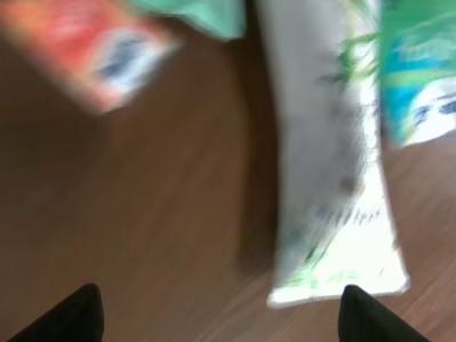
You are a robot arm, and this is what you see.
Which item is closer to the fingertips of the robot's gripper, the white tube or the orange carton located at (77,33)?
white tube
The location of the orange carton located at (77,33): how do I move the green-and-white packet located at (442,49) there, using the camera's left/right, up/down and forward/back? Use metres.
0.174 to the left / 0.016 up / 0.025 forward
